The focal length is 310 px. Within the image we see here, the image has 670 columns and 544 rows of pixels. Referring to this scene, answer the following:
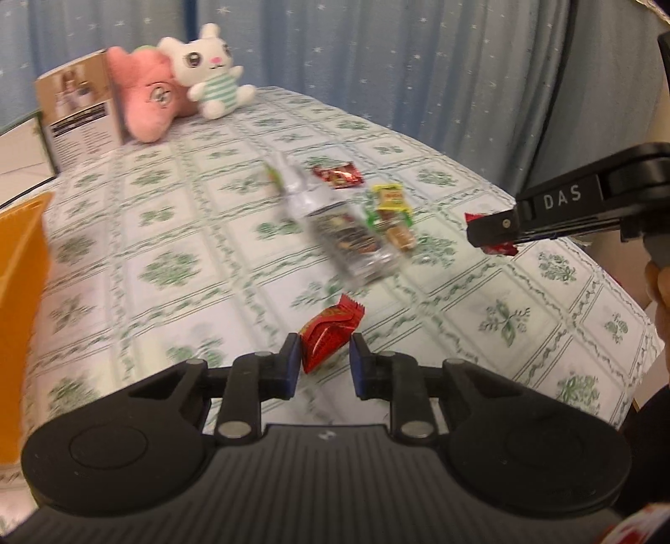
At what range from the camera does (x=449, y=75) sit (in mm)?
833

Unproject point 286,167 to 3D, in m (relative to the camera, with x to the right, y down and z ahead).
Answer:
(-0.041, -0.100, 0.308)

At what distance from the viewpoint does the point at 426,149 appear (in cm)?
40.8

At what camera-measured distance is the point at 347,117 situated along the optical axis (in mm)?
471

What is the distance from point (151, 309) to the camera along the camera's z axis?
203 mm

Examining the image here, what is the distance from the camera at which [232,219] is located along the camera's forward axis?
0.915 ft

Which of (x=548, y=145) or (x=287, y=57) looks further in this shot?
(x=548, y=145)

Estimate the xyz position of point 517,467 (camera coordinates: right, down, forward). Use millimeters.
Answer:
(37, 39, 42)

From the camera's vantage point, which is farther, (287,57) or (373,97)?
(373,97)

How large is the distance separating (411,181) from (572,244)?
8.04 inches

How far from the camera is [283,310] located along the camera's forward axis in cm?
20.8

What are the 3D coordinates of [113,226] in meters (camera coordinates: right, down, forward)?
(-0.223, -0.041, 0.271)

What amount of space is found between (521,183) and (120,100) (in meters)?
1.335

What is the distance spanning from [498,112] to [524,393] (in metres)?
1.130

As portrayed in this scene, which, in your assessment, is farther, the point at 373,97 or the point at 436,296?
the point at 373,97

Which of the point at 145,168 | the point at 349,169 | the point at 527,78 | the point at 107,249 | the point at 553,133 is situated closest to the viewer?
the point at 107,249

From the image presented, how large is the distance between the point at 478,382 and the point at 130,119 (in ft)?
1.835

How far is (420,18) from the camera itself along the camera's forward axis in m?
0.667

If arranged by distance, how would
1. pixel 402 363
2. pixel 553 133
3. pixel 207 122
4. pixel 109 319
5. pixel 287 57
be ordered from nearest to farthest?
1. pixel 402 363
2. pixel 109 319
3. pixel 207 122
4. pixel 287 57
5. pixel 553 133

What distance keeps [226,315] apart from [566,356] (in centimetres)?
25.2

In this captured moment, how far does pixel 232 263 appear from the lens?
0.784 ft

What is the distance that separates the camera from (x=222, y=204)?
0.976ft

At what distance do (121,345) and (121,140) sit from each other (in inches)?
16.81
